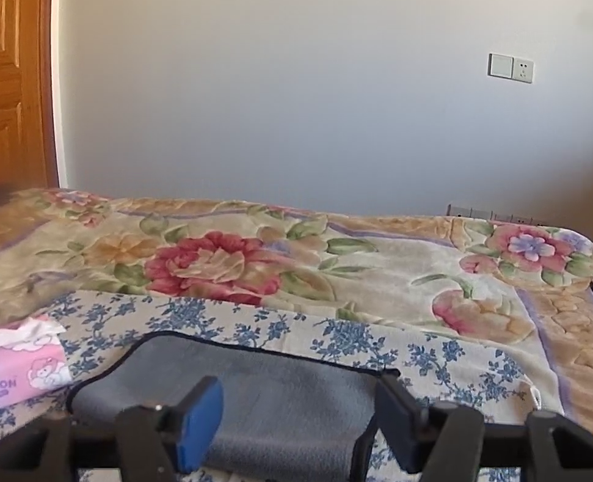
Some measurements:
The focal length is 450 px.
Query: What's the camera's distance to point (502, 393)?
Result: ~0.45 meters.
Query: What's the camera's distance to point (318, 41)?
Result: ~1.54 meters.
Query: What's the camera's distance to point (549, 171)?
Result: ~1.50 meters.
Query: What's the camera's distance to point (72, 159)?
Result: ~1.93 meters.
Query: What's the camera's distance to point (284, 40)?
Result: ~1.56 meters.
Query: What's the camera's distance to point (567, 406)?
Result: ~0.44 meters.
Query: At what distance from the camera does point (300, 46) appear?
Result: ~1.56 meters.
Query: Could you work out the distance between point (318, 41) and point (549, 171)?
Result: ~0.98 meters.
